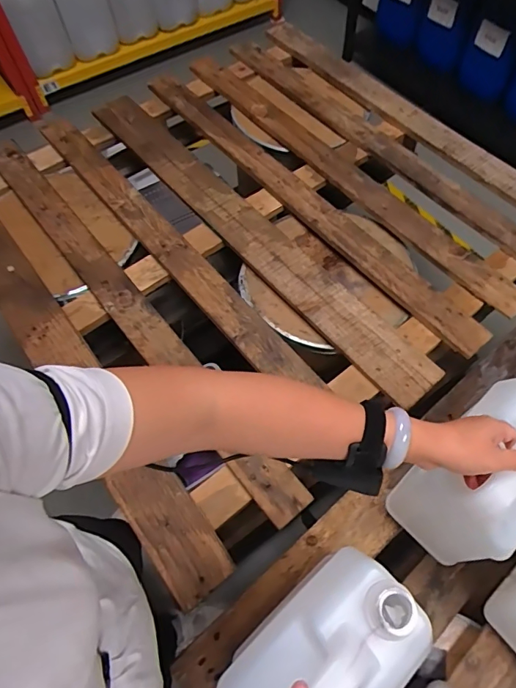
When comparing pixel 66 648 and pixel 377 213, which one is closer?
pixel 66 648

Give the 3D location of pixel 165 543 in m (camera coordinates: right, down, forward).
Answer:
(-0.139, 0.305, 0.694)

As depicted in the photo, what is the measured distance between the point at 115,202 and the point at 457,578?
102.7 cm

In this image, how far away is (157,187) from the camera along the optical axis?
154.2cm

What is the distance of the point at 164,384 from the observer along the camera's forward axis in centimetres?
35.1

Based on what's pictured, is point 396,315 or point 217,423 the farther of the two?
point 396,315

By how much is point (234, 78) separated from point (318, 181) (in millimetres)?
494

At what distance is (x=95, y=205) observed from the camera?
1085 mm

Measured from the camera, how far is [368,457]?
41.2cm

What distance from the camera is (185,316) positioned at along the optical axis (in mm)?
1070

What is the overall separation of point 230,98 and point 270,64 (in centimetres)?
20.0

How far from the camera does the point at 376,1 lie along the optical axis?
89.85 inches

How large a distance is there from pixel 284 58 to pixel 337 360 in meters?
1.048

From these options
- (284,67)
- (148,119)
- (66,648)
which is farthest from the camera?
(284,67)

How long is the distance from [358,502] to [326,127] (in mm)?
978

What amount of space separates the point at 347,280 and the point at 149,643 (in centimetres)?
74.7

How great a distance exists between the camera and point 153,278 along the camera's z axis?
97.1 cm

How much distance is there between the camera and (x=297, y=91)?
1280 millimetres

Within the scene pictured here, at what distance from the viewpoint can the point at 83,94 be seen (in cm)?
238.7

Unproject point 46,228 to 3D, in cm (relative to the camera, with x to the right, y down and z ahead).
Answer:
(-47.7, -26.3, 104.7)

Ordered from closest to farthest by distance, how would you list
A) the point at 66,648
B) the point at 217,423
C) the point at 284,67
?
the point at 66,648, the point at 217,423, the point at 284,67

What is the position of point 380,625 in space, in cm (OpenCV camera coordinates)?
(10.5, 23.9, 37.3)

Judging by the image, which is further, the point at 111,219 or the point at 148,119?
the point at 148,119
